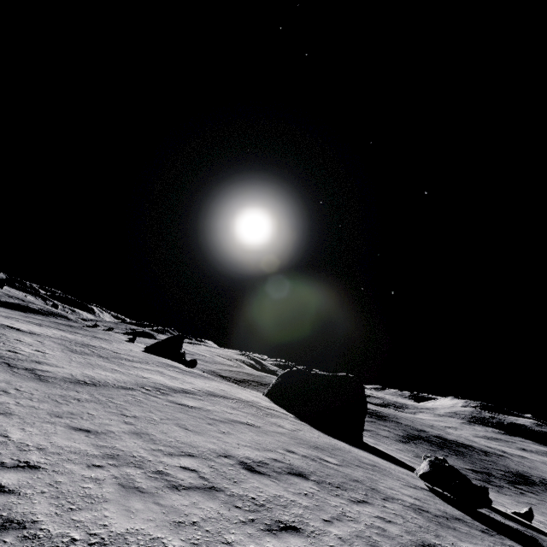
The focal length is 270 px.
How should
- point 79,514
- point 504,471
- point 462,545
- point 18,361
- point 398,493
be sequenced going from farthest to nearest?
1. point 504,471
2. point 18,361
3. point 398,493
4. point 462,545
5. point 79,514

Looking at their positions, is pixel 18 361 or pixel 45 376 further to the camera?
pixel 18 361

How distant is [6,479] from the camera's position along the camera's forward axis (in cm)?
531

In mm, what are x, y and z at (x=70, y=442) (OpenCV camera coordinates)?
(-5679, 4723, 7652)

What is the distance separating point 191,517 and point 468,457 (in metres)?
77.0

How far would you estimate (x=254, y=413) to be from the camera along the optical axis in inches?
755

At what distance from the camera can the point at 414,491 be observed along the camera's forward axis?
11.8 m

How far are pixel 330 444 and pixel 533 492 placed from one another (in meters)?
58.2

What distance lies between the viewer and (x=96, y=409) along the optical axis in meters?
11.1

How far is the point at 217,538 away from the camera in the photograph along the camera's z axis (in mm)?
5074

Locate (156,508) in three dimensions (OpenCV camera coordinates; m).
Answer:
(-2.35, 4.75, 5.52)

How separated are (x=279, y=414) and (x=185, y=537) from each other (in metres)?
18.9

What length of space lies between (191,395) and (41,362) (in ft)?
33.4

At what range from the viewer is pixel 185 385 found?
78.6ft

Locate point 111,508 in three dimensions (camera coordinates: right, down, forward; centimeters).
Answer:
(-306, 445, 516)

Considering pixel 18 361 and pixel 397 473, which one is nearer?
pixel 397 473

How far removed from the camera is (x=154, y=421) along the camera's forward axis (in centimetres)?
1139

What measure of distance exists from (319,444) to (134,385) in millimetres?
12313

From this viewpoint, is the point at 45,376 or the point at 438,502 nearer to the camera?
the point at 438,502

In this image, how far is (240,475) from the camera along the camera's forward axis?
26.9 feet

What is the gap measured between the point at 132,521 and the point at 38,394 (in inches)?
385

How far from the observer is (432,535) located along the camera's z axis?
767 cm

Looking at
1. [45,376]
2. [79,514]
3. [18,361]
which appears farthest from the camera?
[18,361]
